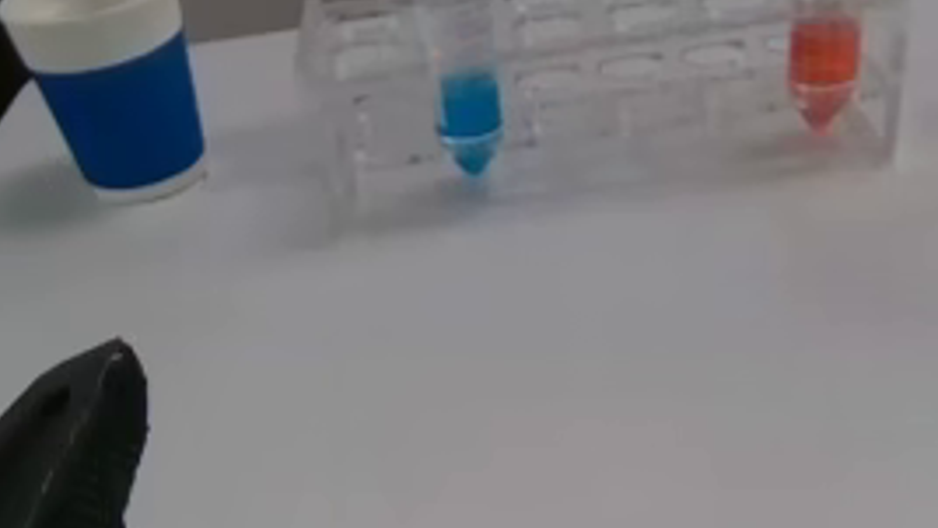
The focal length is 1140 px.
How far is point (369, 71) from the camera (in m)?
0.463
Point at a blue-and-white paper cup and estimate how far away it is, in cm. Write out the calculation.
Location: (89, 15)
Endpoints: (42, 95), (186, 66)
Apparent size = sqrt((186 - 42)^2 + (95 - 66)^2) = 147 px
Actual size: about 6.4 cm
Depth = focal length * actual size / apparent size = 1140 * 6.4 / 147 = 49.6 cm
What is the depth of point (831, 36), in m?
0.441
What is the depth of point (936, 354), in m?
0.371
